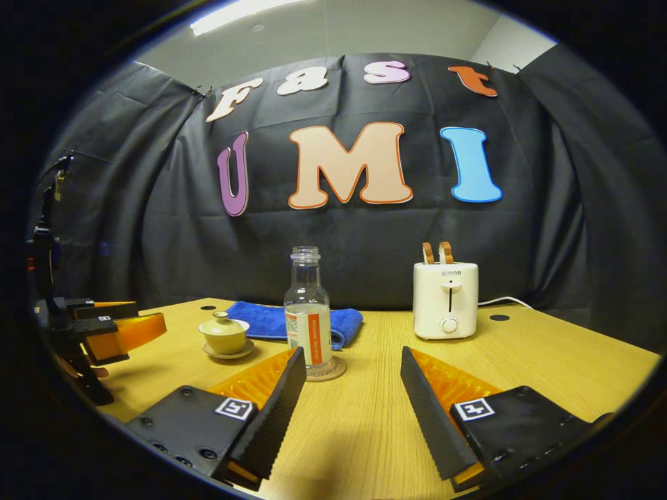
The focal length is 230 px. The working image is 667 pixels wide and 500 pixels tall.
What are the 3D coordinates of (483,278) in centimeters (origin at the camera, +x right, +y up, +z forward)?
(46.3, -10.1, 57.0)

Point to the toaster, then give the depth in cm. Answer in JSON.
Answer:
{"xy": [445, 300], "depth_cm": 38.4}

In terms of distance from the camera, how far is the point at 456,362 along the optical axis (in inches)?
11.45

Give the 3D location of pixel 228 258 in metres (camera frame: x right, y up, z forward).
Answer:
(-0.421, -0.036, 0.812)

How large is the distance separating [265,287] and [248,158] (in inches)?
22.55

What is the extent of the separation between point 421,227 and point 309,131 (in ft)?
1.824

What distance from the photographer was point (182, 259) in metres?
0.891

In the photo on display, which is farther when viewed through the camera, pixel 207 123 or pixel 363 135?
pixel 207 123

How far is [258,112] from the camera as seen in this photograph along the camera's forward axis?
30.52 inches

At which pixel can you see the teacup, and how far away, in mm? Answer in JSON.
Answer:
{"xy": [224, 335], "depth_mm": 322}

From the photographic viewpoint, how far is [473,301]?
0.365 m

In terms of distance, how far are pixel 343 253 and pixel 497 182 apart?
22.57 inches

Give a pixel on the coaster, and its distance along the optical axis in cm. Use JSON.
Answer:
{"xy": [325, 369], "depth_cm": 30.9}

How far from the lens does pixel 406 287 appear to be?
664mm

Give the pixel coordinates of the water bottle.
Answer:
(308, 312)

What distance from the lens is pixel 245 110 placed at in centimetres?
79.4

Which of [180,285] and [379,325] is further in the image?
[180,285]

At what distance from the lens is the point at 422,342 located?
1.356 ft

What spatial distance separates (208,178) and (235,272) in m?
0.499

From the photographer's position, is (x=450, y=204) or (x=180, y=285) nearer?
(x=450, y=204)

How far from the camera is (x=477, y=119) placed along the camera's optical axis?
21.58 inches
